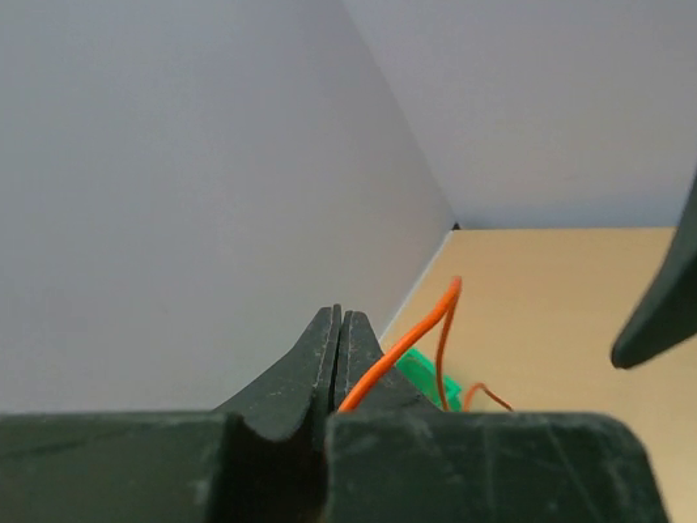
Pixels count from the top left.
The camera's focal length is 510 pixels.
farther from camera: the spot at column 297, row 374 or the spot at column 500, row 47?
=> the spot at column 500, row 47
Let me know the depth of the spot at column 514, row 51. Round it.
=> roughly 0.72 meters
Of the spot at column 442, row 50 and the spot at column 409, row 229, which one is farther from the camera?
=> the spot at column 409, row 229
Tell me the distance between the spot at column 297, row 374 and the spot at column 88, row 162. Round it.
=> roughly 0.55 meters
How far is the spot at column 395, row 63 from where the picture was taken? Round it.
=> roughly 0.85 meters
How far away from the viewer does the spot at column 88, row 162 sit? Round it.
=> roughly 0.56 meters
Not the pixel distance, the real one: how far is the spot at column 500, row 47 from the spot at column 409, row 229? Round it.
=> roughly 0.35 meters
